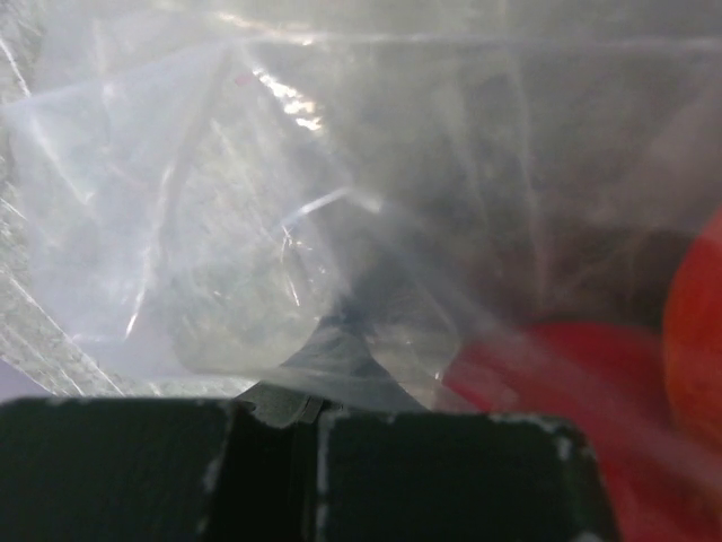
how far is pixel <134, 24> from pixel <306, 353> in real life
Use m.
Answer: 0.09
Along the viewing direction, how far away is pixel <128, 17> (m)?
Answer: 0.10
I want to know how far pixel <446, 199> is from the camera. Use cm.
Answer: 11
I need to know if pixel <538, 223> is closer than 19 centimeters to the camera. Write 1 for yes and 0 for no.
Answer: 1
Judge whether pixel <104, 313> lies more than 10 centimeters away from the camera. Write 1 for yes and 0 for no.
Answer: 1
